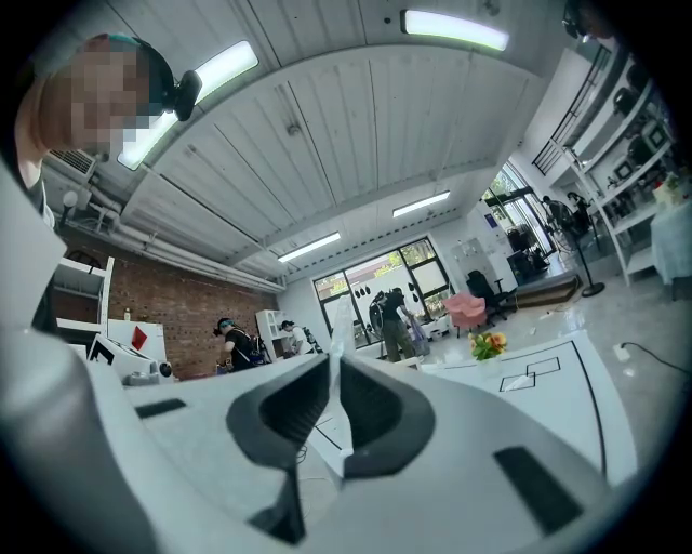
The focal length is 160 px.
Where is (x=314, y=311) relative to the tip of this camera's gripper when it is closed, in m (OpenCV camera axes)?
(-0.660, 0.861, 4.093)

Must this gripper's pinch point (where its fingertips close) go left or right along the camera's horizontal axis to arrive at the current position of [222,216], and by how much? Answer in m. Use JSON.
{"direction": "left", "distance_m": 1.578}

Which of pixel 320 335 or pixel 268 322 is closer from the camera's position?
pixel 268 322

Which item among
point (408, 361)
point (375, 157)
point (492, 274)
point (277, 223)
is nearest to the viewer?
point (408, 361)

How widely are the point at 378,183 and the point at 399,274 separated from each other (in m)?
2.36

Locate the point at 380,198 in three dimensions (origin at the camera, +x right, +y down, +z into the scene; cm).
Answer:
(64.5, -123.9, 242.9)

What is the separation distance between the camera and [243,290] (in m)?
3.20

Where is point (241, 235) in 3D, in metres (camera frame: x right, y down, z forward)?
(-1.506, -0.629, 2.268)

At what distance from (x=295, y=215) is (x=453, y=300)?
3.34 metres

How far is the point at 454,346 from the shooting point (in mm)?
2373

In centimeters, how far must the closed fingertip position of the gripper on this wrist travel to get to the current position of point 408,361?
66.6

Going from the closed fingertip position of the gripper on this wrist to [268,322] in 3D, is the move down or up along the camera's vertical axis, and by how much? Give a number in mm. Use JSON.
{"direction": "down", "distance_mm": 954}

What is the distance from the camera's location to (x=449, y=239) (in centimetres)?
363.7

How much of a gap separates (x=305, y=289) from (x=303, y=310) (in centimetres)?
55.4

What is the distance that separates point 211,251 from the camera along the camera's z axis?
2.35 metres

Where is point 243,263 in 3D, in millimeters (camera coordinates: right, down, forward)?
(-1952, -259, 3065)

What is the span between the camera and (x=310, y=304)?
424.5 cm

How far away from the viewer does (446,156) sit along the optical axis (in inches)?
77.10

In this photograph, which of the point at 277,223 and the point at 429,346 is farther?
the point at 429,346

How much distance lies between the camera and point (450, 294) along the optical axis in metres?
3.58

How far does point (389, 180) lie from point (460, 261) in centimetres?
253.3

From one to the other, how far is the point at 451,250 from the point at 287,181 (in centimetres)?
373.4

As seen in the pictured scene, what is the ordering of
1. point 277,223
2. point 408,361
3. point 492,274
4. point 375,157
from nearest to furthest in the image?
point 408,361 → point 375,157 → point 277,223 → point 492,274

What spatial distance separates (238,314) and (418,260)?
168.48 inches

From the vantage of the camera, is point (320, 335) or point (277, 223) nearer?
point (277, 223)

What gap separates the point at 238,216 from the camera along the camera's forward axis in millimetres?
2007

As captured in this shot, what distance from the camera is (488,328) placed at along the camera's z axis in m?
2.27
